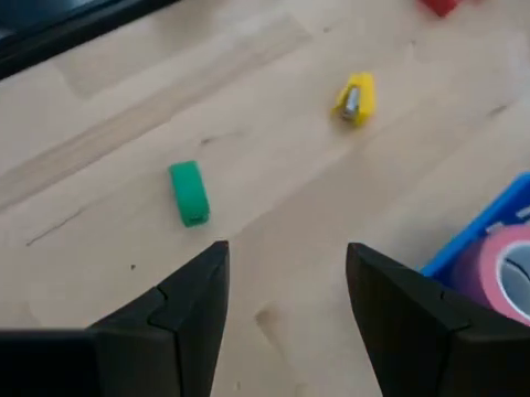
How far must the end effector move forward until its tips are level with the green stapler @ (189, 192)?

about 10.3 centimetres

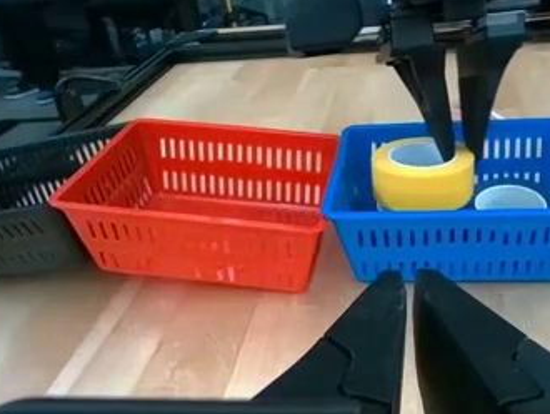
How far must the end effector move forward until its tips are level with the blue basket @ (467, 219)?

about 16.5 centimetres

